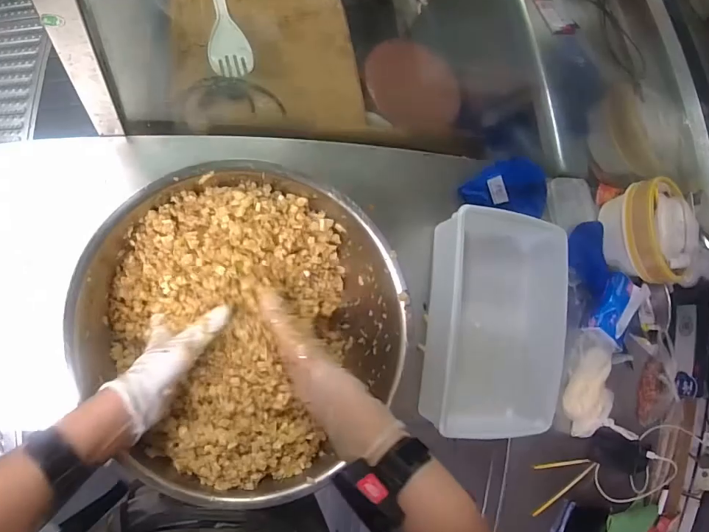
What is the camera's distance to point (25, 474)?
253 mm

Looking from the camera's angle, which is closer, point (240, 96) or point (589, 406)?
point (589, 406)

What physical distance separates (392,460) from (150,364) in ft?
0.79

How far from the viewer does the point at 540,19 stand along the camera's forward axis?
79.1 centimetres

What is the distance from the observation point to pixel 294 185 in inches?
19.41

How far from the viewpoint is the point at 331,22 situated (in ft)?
2.97

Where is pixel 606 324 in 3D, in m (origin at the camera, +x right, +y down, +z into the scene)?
(0.453, 0.092, 0.705)

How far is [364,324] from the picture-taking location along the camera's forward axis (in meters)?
0.55

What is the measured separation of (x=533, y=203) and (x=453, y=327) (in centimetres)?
27.3

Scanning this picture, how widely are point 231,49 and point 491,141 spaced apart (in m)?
0.63

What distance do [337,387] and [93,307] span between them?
268 mm

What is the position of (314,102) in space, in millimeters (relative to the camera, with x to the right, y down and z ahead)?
(-68, -328, 869)

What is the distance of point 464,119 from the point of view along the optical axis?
1.03 metres

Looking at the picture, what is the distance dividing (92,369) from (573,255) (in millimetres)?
756

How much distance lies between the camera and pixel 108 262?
1.392 feet

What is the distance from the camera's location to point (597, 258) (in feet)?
2.47

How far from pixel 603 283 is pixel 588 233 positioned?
93 mm

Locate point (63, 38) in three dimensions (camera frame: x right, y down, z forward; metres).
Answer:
(-0.231, -0.202, 0.290)

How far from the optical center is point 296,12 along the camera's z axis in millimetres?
879
